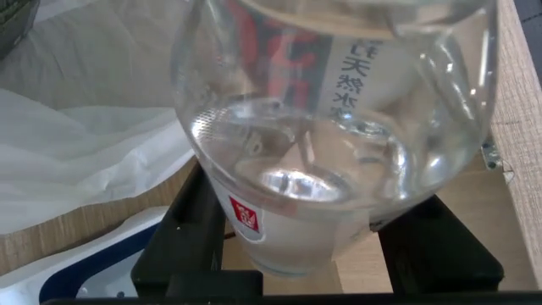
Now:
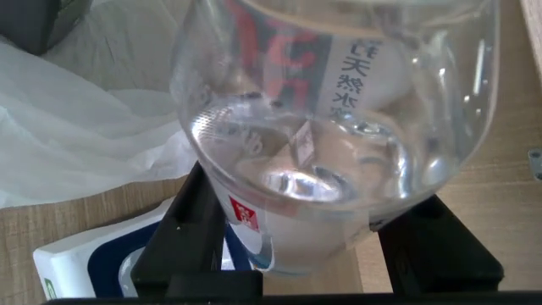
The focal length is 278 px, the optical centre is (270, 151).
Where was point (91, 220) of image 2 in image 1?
[46, 247]
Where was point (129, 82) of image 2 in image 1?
[82, 99]
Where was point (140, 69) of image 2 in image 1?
[94, 85]
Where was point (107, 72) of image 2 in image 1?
[57, 90]
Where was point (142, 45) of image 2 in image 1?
[95, 60]
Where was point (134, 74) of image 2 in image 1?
[88, 91]
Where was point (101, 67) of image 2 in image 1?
[50, 86]
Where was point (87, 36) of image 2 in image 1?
[32, 54]
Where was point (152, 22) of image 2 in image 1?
[104, 36]
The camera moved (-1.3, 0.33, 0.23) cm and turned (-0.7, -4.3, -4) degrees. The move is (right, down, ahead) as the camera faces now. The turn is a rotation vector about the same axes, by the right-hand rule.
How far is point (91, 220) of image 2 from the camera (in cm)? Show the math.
In image 1: (46, 247)
Lens distortion: small
Corrected for the turn = (46, 247) rotated by (0.7, 4.3, 4) degrees = (74, 224)
Shift in x = 74 − 91 = -17 px
Pixels from centre = 74 − 270 = -196 px
Depth = (focal length × move right − pixels from centre × move ahead) ÷ shift = (278 × (-1.3) − (-196) × 0.23) ÷ (-17) = (-361.4 − (-45.08)) ÷ (-17) = -316.32 ÷ (-17) = 18.6 cm
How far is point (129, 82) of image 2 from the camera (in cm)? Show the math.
In image 1: (82, 99)
Lens distortion: small
Corrected for the turn = (82, 99) rotated by (0.7, 4.3, 4) degrees = (114, 86)
Shift in x = 114 − 129 = -15 px
Pixels from centre = 114 − 270 = -156 px
Depth = (focal length × move right − pixels from centre × move ahead) ÷ shift = (278 × (-1.3) − (-156) × 0.23) ÷ (-15) = (-361.4 − (-35.88)) ÷ (-15) = -325.52 ÷ (-15) = 21.7 cm
